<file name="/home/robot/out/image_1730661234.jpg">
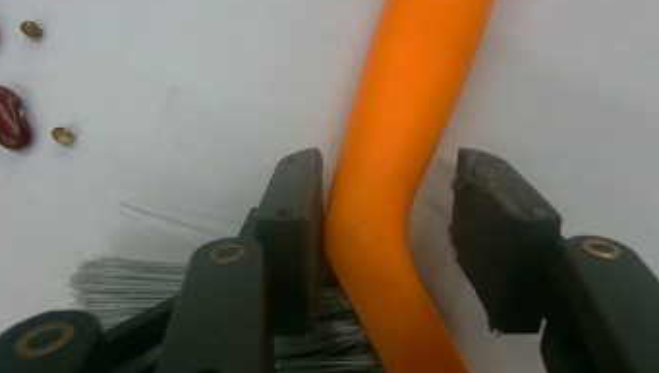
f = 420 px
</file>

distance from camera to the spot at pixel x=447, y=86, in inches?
3.7 in

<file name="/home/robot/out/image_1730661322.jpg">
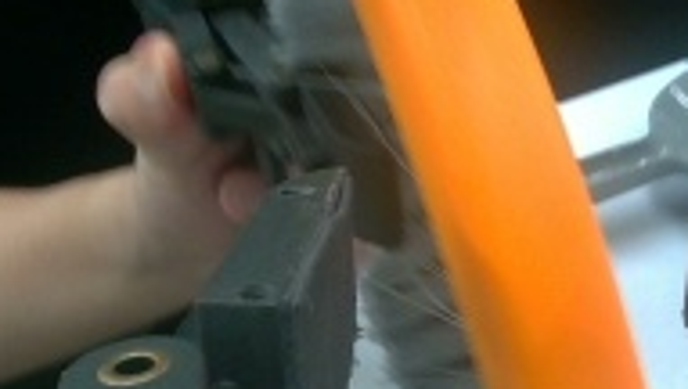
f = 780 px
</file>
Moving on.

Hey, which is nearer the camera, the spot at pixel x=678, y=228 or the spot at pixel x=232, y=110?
the spot at pixel x=232, y=110

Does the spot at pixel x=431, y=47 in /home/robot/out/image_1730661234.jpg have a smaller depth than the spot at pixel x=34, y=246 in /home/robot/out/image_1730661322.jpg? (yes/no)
yes

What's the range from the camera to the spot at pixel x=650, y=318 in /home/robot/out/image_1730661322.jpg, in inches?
12.4 in

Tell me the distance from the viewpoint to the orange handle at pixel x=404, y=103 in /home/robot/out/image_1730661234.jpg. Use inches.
3.7 in

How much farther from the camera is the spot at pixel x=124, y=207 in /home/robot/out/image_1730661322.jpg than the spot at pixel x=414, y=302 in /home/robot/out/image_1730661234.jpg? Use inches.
10.5 in

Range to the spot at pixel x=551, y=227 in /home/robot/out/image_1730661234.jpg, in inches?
2.6 in

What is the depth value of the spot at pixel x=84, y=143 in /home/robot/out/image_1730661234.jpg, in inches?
4.4 in

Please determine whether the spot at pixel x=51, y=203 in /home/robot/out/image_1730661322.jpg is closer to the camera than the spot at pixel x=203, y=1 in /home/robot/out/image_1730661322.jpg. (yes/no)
no

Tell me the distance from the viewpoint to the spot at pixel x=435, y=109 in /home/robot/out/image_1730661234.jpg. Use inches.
3.7 in

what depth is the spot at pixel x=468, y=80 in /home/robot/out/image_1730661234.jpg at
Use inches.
4.3 in

